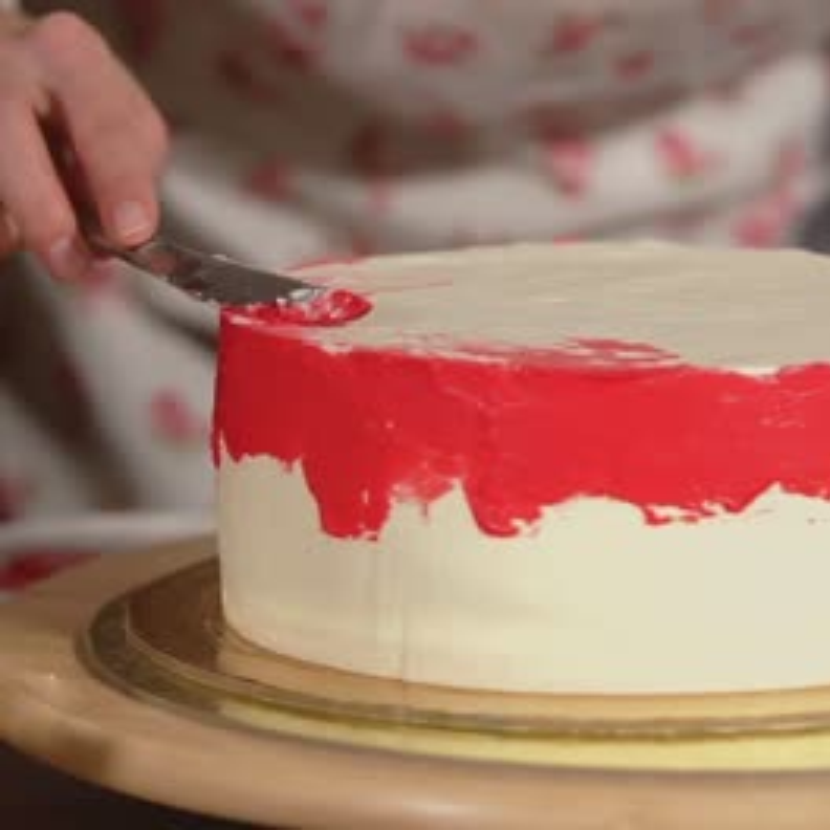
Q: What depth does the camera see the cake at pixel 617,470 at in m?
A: 1.25
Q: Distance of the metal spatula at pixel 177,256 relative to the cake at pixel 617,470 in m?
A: 0.16
